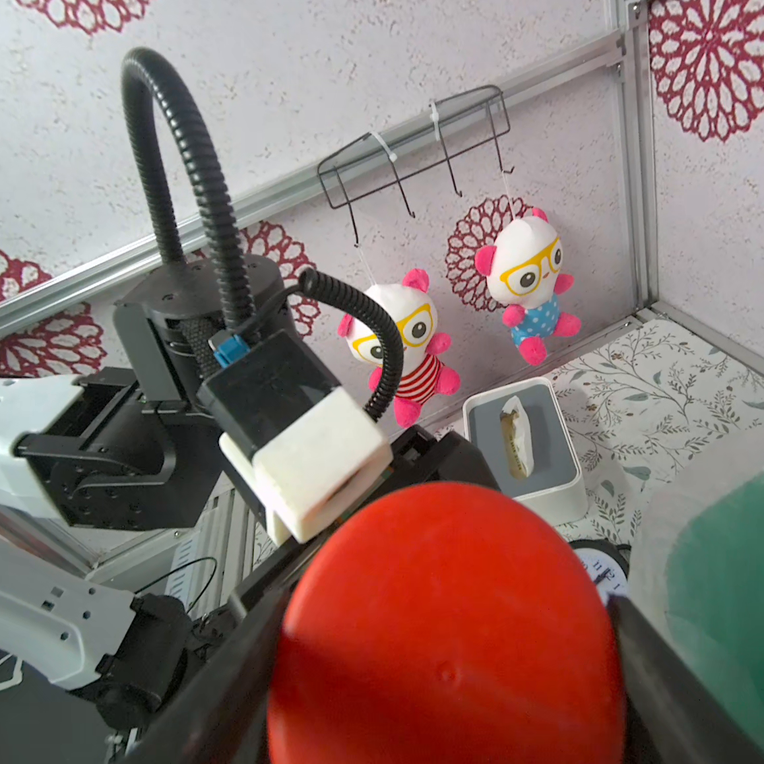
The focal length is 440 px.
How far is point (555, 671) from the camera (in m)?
0.07
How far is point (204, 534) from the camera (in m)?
0.69
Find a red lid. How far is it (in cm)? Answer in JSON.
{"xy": [449, 658], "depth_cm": 7.2}
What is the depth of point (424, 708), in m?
0.07
